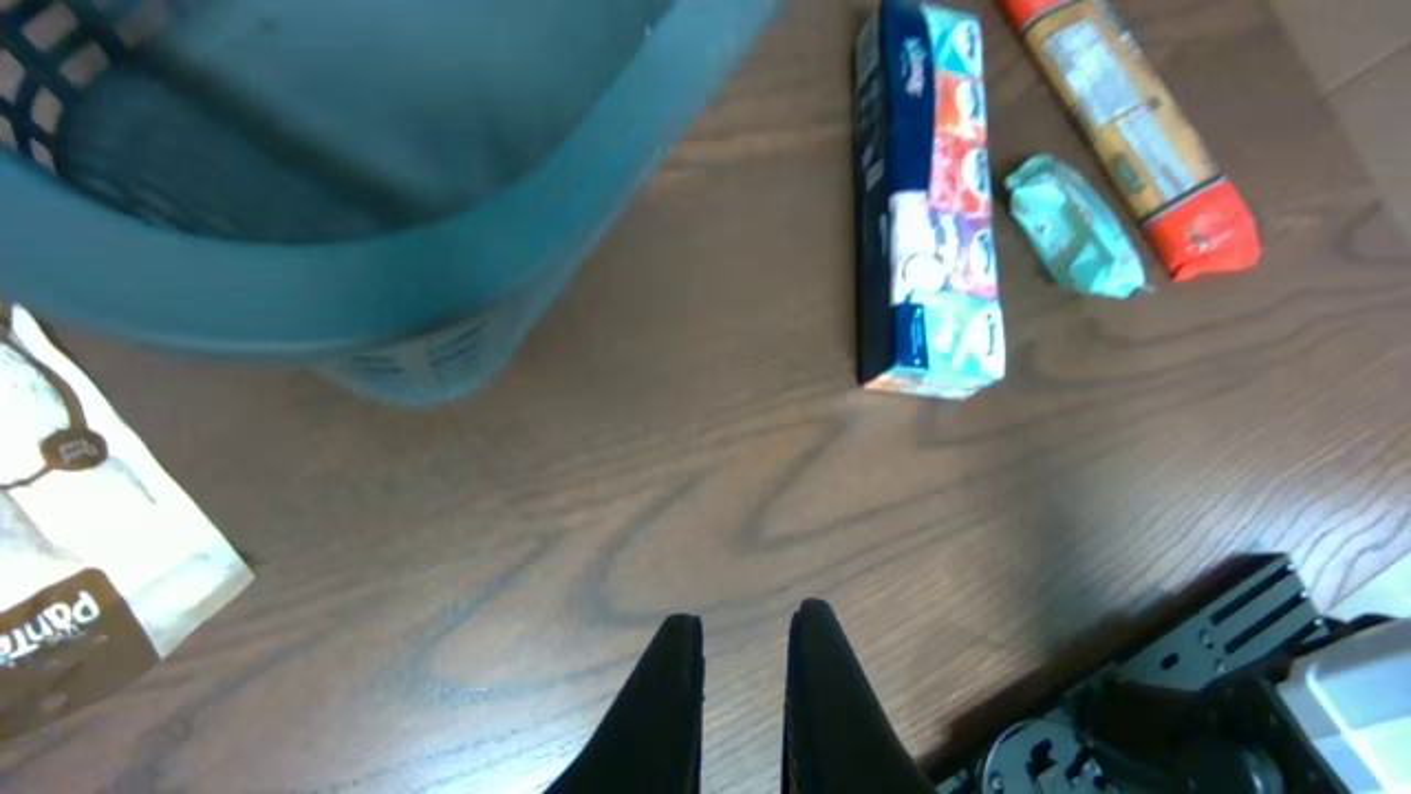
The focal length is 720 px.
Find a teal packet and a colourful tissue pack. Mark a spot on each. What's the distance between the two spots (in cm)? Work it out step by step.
Teal packet: pixel (1074, 232), depth: about 49.7 cm
Colourful tissue pack: pixel (929, 285), depth: about 42.5 cm
Difference across the image: about 13.3 cm
Depth difference = 49.7 - 42.5 = 7.2 cm
Distance = sqrt(difference across the image^2 + depth difference^2) = sqrt(13.3^2 + 7.2^2) = 15.1 cm
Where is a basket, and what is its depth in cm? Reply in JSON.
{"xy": [135, 254], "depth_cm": 11.0}
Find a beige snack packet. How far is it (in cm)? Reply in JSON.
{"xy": [120, 563], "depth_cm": 32.3}
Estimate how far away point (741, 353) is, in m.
0.444
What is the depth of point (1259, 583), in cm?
48.9
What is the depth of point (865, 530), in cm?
43.7
